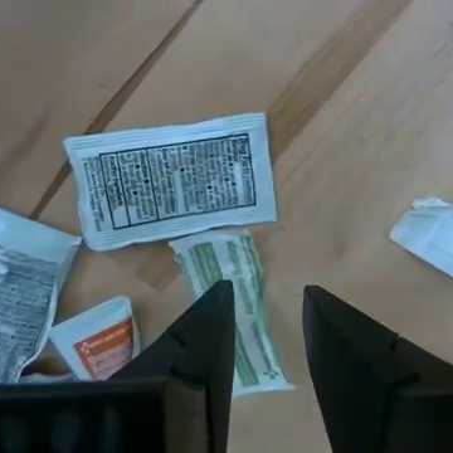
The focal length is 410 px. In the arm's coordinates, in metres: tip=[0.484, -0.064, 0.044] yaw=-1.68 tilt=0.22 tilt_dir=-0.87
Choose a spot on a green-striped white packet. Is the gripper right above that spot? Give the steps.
Green-striped white packet: pixel (217, 256)
Where the gripper would land: (258, 279)
Gap right in the image ≈ -0.013 m
Gap up in the image ≈ 0.009 m
Image right, in the arm's axes = (cos(yaw), sin(yaw)) = (cos(-1.68), sin(-1.68)) = (-0.109, -0.994)
Image up, in the arm's axes = (-sin(yaw), cos(yaw)) = (0.994, -0.109)
Move = gap right × image right + gap up × image up = -0.013 × (-0.109, -0.994) + 0.009 × (0.994, -0.109) = (0.010, 0.012) m
Goal = tip + move = (0.484, -0.064) + (0.010, 0.012) = (0.494, -0.052) m
Length of the move = √(0.010² + 0.012²) = 0.016 m
Lined up (within 0.02 m)? 0.016 < 0.02, so yes
